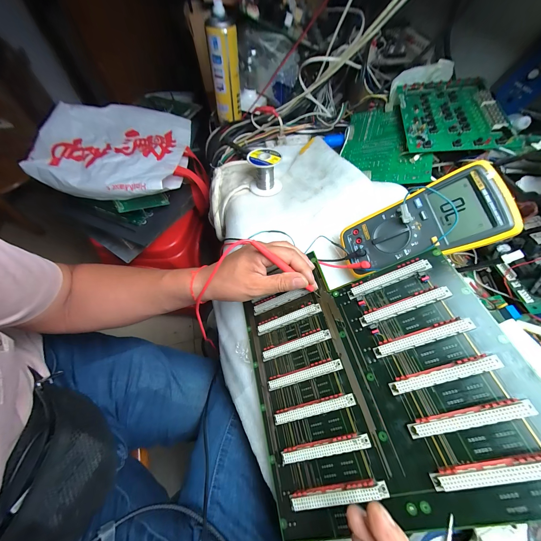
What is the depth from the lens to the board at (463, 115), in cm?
42.0
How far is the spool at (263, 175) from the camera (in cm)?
45.2
